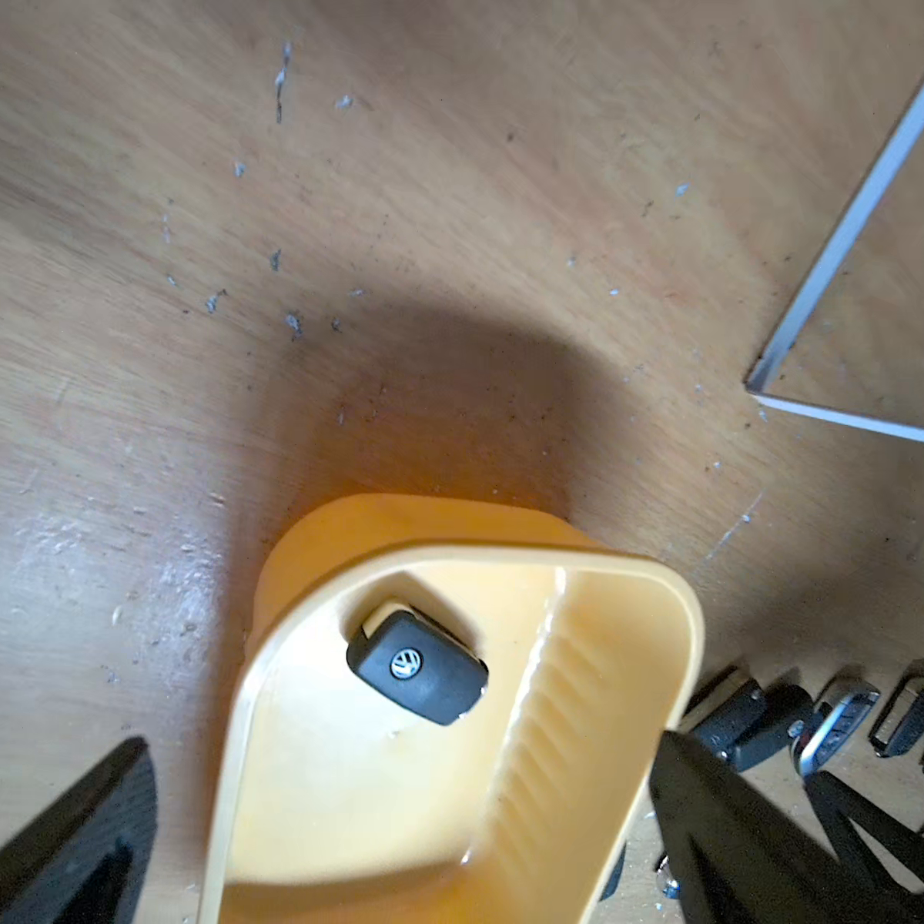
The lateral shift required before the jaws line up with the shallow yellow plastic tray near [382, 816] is 8 mm to the left.
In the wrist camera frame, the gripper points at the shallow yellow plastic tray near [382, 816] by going down.
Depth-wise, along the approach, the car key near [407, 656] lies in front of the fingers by 91 mm.
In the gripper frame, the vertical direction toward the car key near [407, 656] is down.
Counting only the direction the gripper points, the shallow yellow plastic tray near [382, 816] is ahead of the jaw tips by 99 mm.
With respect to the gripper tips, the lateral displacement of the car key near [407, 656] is 4 mm to the right.
